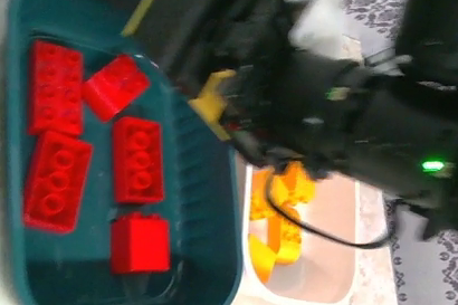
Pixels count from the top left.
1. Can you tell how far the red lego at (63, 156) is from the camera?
30.1 centimeters
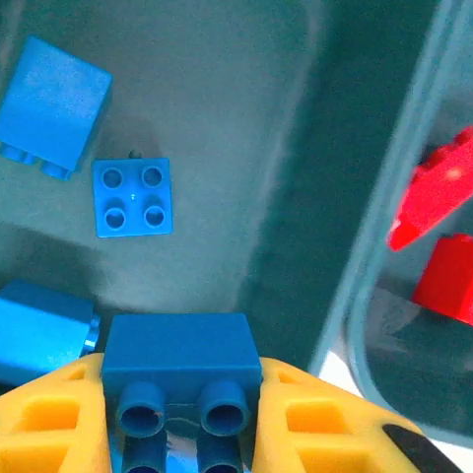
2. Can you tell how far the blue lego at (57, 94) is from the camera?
13.8 centimeters
